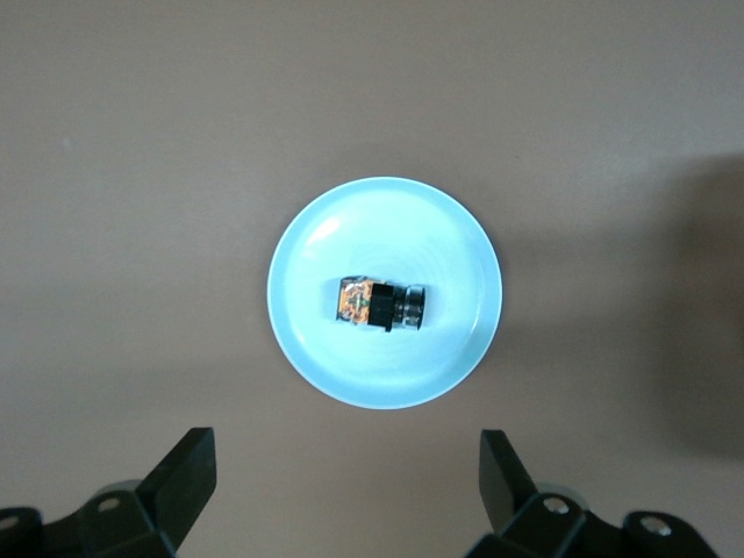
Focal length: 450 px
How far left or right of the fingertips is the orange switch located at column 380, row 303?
Right: 1.4 centimeters.
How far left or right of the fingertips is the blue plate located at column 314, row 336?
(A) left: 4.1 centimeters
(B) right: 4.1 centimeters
A
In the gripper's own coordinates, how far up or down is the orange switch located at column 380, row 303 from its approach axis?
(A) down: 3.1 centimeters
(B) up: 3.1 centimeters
B
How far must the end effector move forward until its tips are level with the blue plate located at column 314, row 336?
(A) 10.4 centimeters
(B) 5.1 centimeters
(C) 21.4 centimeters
C
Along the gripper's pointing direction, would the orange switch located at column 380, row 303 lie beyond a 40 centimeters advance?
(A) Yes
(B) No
B
